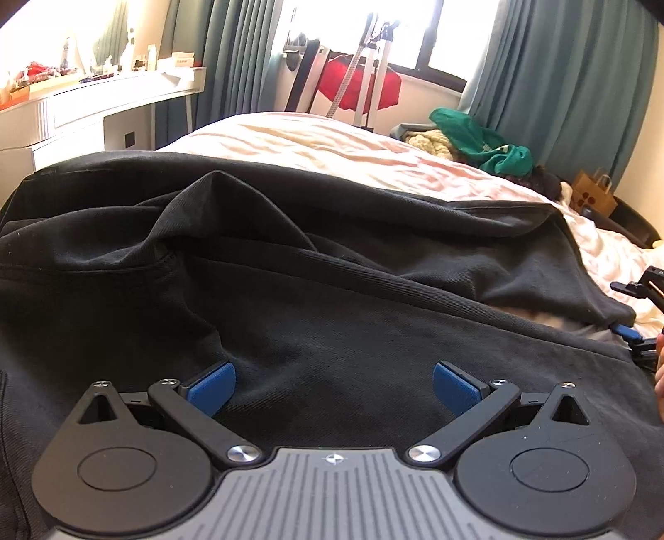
Estimate the depth separation of the surface at 165,138 relative to the surface at 85,415.
Answer: roughly 5.2 ft
Depth difference? the surface at 404,131 vs. the surface at 360,74.
Answer: roughly 1.1 ft
Could you estimate how far the surface at 399,38 is from the camera?
Answer: roughly 4.6 ft
How far back from the lens is the surface at 237,114?
Answer: roughly 5.3 ft
Please compute the straight-line distance between the surface at 237,114 and the surface at 387,179.
Answer: roughly 5.1 ft
Now find how far the surface at 360,74 is from the surface at 85,415.
Answer: roughly 4.7 ft
